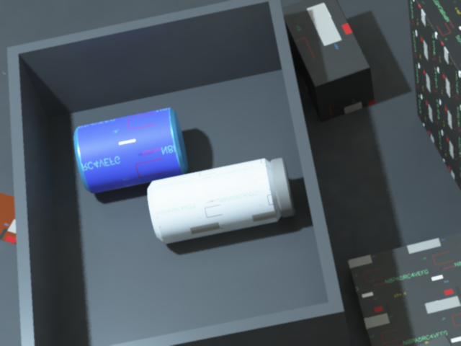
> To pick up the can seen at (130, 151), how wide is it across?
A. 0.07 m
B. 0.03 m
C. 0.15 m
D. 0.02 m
A.
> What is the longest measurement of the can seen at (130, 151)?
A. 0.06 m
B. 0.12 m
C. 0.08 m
B.
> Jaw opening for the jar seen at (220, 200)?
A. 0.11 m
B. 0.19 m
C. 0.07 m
C.
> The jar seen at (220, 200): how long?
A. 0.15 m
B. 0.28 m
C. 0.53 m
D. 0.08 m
A.
